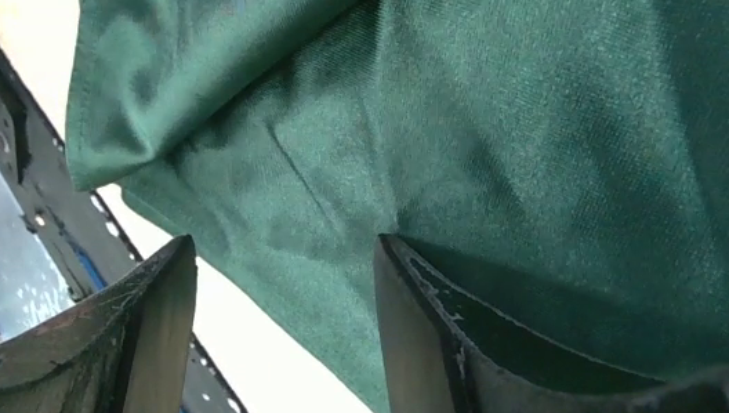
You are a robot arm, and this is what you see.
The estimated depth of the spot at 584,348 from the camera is 121 millimeters.
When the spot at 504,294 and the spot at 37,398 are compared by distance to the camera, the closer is the spot at 37,398.
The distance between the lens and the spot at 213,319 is 250 millimeters.
